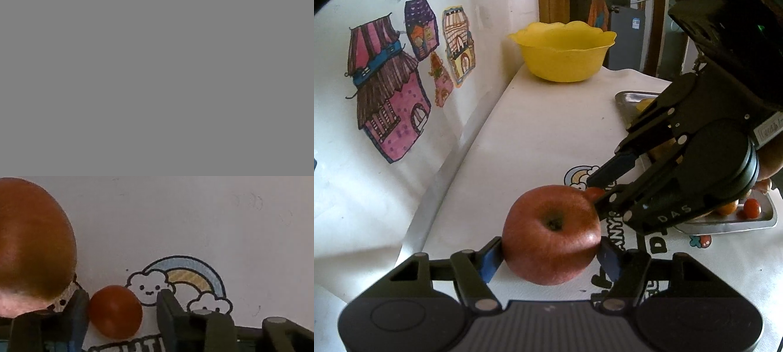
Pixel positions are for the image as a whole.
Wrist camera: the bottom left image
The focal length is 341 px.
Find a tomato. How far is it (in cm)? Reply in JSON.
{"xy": [116, 311], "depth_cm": 15.6}
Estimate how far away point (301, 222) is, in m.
0.190
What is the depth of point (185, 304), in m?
0.166
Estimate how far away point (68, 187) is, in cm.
20.6
